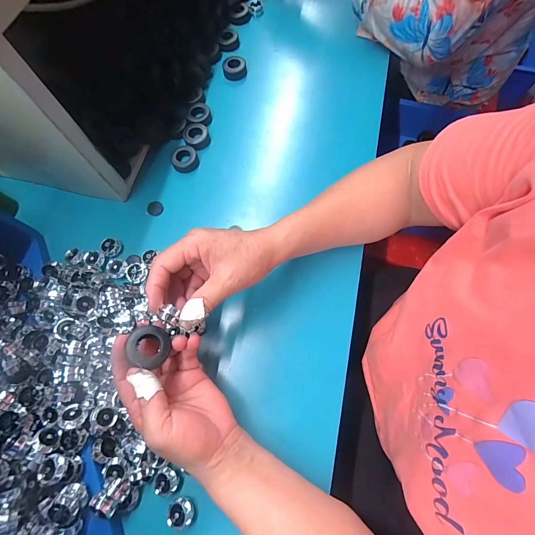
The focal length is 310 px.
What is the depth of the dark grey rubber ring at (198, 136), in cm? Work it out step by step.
Endpoints: (182, 136), (210, 136)
Real span ≈ 4.0 cm
Span in the image = 210 - 182 = 28 px
Depth = focal length · real span / span in the image = 310 · 4.0 / 28 = 44.3 cm
